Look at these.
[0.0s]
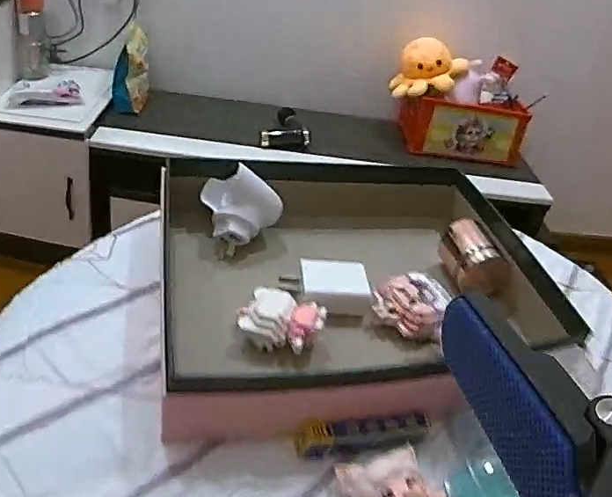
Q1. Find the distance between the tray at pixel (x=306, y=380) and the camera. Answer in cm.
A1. approximately 28.2 centimeters

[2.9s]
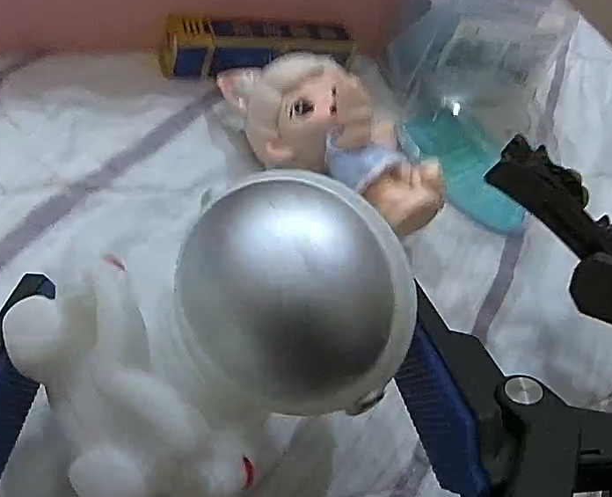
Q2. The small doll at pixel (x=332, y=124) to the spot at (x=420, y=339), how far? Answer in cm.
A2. approximately 8.5 centimeters

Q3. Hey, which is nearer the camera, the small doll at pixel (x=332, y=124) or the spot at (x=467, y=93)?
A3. the small doll at pixel (x=332, y=124)

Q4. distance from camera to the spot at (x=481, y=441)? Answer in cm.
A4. approximately 7.7 centimeters

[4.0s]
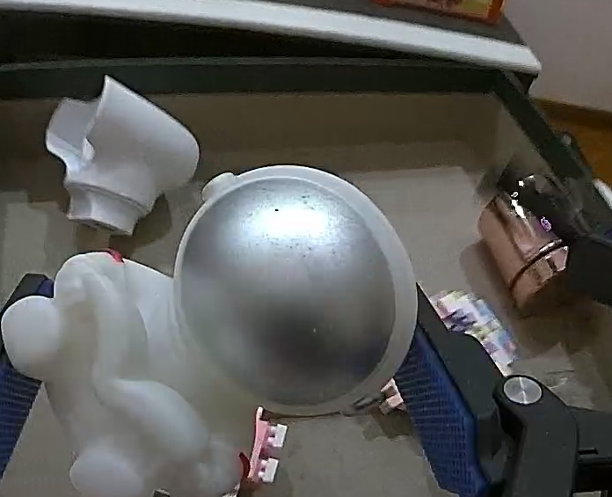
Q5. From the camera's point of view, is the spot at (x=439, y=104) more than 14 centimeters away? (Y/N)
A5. Y

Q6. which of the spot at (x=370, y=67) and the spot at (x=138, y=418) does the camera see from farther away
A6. the spot at (x=370, y=67)

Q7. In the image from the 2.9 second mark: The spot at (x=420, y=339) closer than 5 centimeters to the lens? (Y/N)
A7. N

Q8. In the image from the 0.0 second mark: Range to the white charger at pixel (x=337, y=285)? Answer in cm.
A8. approximately 39.3 centimeters

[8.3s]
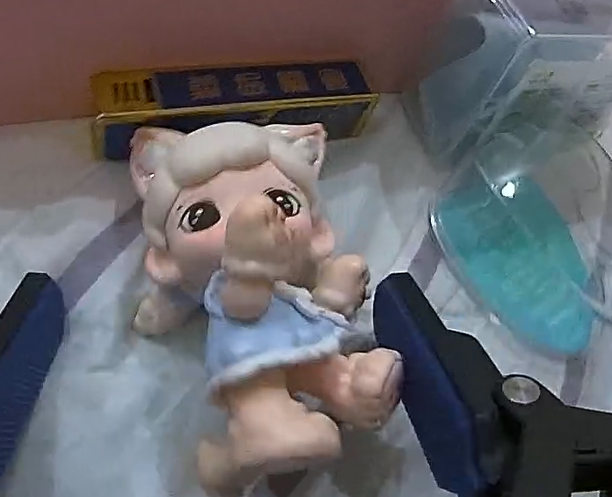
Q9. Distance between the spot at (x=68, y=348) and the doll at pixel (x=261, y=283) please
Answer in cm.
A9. approximately 4.6 centimeters

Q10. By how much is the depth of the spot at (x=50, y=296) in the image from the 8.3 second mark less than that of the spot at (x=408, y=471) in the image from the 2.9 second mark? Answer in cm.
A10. 3.8 centimeters

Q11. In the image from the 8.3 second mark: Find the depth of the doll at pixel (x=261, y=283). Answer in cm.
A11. approximately 9.8 centimeters

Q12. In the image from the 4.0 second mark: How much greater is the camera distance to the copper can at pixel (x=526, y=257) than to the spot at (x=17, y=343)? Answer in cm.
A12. approximately 15.2 centimeters

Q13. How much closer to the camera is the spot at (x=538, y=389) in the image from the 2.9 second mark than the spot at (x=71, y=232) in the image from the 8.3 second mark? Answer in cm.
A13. 3.7 centimeters

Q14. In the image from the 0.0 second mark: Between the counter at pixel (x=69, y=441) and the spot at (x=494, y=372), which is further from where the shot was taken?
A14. the counter at pixel (x=69, y=441)

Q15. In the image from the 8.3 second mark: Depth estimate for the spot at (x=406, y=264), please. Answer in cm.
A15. approximately 14.6 centimeters

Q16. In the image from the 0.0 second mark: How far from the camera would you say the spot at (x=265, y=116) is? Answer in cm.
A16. approximately 144.0 centimeters

